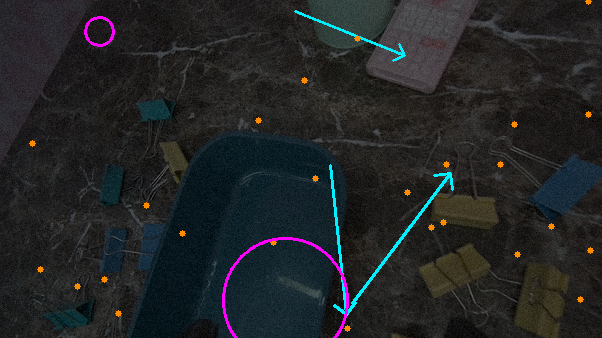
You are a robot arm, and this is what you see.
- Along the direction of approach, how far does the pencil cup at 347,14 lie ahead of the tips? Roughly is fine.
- 26 cm
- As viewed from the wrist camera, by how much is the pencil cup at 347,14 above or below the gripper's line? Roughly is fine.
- 14 cm up
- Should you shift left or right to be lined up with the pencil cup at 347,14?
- Right
